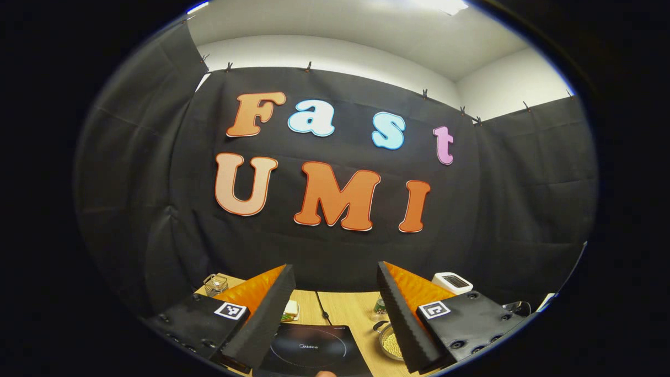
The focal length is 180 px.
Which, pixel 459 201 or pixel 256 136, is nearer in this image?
pixel 256 136

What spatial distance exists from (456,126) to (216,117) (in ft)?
5.120

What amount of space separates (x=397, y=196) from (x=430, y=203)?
214 millimetres

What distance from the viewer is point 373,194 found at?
784mm

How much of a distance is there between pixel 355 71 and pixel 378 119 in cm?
140.5

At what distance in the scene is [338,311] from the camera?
1.779ft

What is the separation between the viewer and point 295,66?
0.965 m

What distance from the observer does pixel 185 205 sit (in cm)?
64.4

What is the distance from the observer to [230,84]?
792 mm

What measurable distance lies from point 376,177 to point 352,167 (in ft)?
0.404

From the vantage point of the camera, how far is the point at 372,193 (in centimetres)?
77.9

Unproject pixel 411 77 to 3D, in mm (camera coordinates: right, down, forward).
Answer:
(1075, -1735, 1811)

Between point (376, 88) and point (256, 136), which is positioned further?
point (376, 88)

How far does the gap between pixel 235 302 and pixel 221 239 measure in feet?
2.630

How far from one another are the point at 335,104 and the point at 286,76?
1.387 feet

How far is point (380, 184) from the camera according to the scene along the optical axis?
800 mm

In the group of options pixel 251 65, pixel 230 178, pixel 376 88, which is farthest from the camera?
pixel 251 65

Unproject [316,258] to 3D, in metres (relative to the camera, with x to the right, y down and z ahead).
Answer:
(-0.081, 0.361, 0.740)

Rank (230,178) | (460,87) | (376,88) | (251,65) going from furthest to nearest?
(460,87), (251,65), (376,88), (230,178)

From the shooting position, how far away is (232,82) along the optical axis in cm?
79.9

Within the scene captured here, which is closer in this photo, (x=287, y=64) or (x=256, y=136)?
(x=256, y=136)

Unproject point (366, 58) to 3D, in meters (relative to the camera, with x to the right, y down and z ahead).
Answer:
(0.444, -1.974, 1.728)

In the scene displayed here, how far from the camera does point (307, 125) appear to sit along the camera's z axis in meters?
0.811
